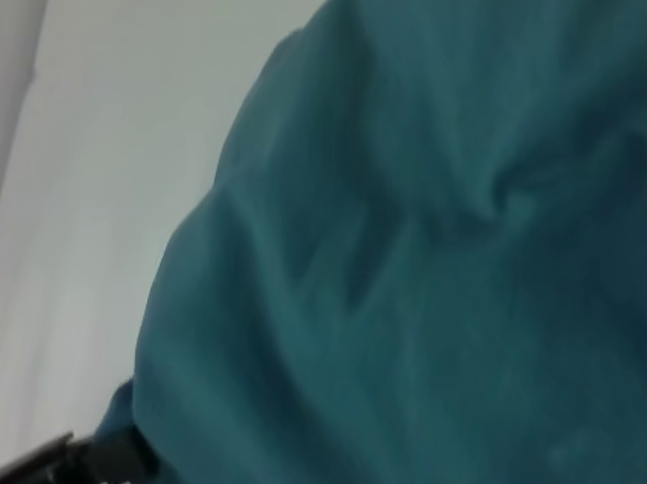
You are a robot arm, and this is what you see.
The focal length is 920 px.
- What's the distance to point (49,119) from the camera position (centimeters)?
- Around 77.4cm
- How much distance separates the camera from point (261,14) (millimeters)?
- Around 494mm
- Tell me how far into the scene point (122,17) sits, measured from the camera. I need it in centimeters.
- Around 68.8cm
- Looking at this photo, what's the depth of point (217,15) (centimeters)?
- Around 54.3cm
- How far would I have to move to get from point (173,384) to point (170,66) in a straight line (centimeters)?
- Around 33.7cm
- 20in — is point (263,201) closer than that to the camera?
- Yes
